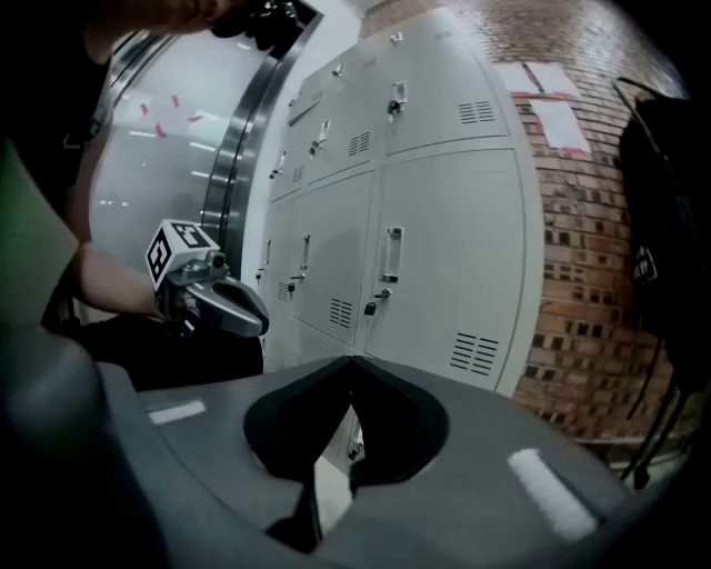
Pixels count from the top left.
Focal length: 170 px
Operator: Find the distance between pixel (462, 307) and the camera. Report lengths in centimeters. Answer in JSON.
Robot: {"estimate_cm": 25.4}
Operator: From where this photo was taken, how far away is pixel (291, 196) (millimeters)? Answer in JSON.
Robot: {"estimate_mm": 575}
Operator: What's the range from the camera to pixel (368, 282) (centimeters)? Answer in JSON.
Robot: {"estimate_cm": 36.3}
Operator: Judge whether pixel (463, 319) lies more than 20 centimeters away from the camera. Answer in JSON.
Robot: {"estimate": true}
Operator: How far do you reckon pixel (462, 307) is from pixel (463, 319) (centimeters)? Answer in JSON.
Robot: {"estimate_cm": 2.1}
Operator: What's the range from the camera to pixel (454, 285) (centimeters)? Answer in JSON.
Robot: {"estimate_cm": 26.2}
